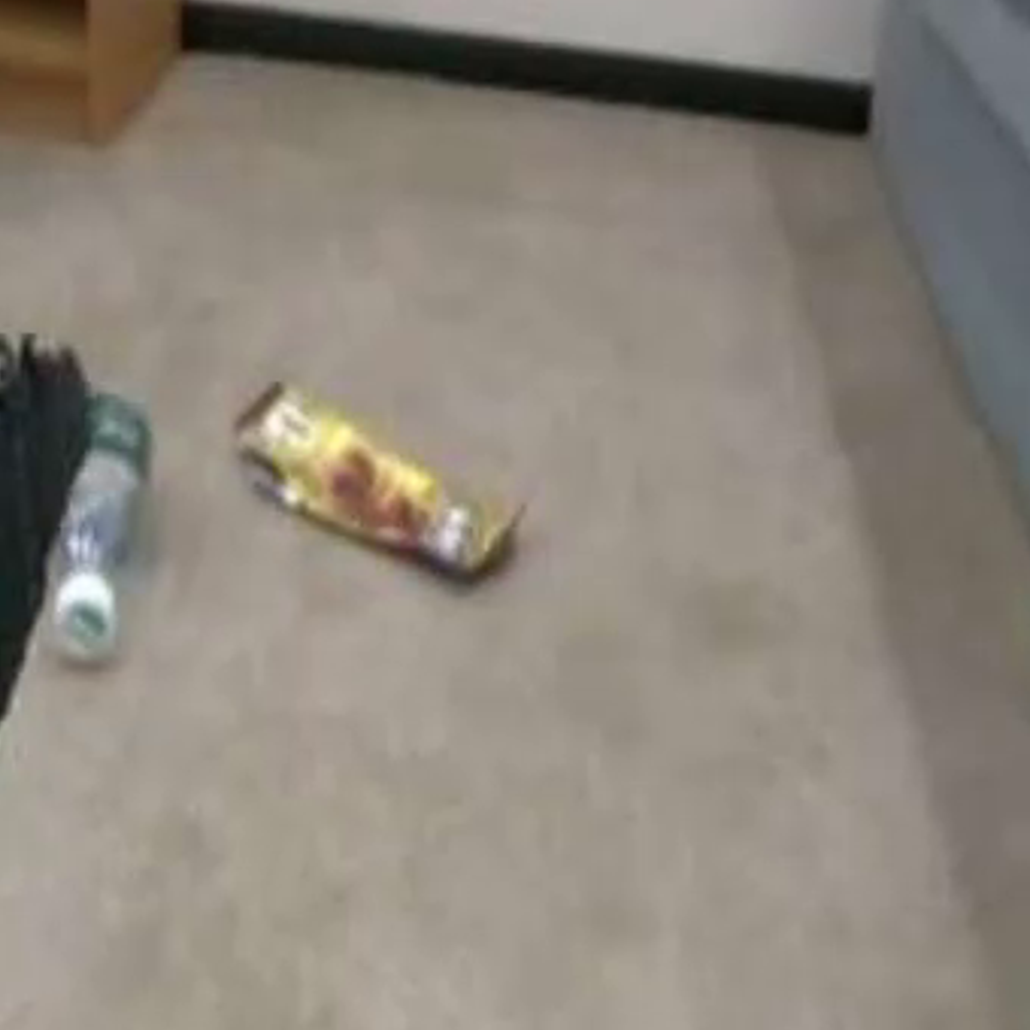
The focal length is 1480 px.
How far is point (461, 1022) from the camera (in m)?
0.64
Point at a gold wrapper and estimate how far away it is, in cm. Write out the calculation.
Pixel: (301, 446)
Opposite edges: (238, 421), (504, 560)
Apparent size = √((504 − 238)² + (560 − 421)²) = 300 px
Real size ≈ 20.5 cm
Depth = focal length × real size / apparent size = 1480 × 20.5 / 300 = 101.1 cm
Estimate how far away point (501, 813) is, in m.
0.75
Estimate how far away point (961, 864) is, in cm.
75.4
